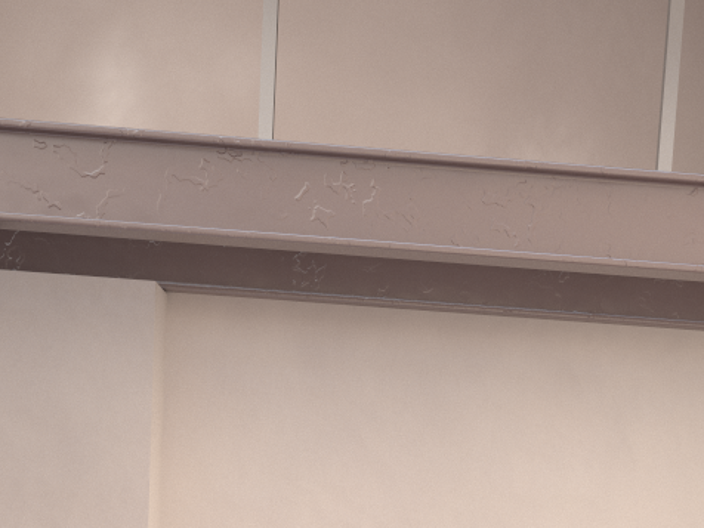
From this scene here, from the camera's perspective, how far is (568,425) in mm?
3716

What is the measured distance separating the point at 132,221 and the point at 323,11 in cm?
288

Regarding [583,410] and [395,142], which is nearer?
[583,410]

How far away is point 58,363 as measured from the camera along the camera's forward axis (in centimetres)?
358

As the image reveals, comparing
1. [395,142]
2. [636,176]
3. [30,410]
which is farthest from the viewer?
[395,142]

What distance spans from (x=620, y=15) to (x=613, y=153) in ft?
1.69

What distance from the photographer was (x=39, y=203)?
3.12 m

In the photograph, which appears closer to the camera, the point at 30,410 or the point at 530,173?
the point at 530,173

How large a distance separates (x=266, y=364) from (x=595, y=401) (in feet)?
2.94

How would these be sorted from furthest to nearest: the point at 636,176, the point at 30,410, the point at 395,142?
1. the point at 395,142
2. the point at 30,410
3. the point at 636,176

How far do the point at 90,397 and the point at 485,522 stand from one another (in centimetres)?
109

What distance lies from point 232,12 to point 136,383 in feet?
8.46

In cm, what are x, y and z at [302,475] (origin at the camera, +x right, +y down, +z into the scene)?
(-14, 55, 370)

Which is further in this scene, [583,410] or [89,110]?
[89,110]

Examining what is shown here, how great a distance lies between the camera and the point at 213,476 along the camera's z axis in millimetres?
3707

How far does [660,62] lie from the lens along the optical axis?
579 centimetres

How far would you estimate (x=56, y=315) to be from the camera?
11.8 ft

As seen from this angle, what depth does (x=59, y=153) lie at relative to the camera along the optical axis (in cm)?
314

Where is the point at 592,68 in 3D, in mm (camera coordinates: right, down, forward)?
(954, -734, 5786)

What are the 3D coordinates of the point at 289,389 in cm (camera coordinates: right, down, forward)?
(-17, 33, 375)

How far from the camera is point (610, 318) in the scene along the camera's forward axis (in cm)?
372

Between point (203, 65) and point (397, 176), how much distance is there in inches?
111

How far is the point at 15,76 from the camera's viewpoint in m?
5.81
